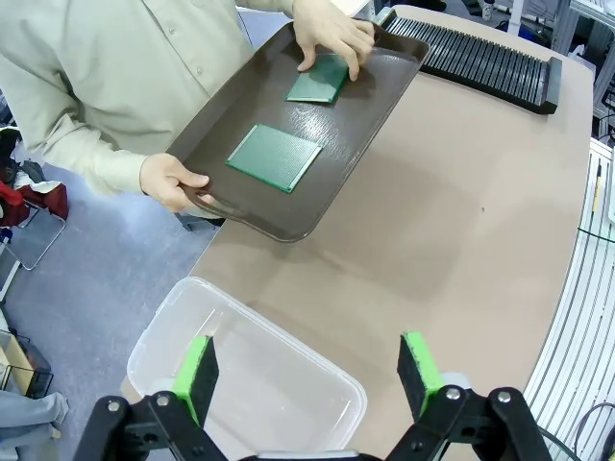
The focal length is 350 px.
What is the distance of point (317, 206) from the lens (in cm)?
41.6

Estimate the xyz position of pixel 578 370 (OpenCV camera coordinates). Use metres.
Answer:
(0.540, 0.268, 0.501)

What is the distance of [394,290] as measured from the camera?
52.5 cm

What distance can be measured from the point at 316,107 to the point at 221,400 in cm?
48.2

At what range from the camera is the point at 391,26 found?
0.755 metres

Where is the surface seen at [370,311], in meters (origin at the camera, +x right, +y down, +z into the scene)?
(0.097, 0.117, 0.521)

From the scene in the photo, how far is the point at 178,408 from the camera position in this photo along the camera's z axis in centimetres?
8.7

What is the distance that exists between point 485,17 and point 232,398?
276.1 cm

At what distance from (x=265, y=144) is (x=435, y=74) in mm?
461

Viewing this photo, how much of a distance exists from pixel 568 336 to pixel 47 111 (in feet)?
3.407

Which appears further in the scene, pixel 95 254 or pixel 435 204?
pixel 95 254

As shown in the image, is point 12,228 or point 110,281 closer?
point 110,281

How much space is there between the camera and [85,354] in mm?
1534

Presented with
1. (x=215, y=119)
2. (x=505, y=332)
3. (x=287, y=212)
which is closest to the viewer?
(x=287, y=212)

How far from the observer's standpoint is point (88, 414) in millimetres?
1392

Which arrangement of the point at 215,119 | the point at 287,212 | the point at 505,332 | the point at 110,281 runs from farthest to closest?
the point at 110,281 → the point at 215,119 → the point at 505,332 → the point at 287,212

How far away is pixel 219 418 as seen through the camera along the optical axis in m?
0.499

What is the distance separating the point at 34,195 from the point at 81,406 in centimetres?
134.1

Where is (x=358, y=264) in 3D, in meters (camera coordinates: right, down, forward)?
(0.083, 0.047, 0.555)

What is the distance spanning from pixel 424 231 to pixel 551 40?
244.1 cm

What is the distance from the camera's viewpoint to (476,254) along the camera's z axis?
0.517m

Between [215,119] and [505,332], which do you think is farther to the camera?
[215,119]

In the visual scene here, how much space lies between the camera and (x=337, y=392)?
0.481 m
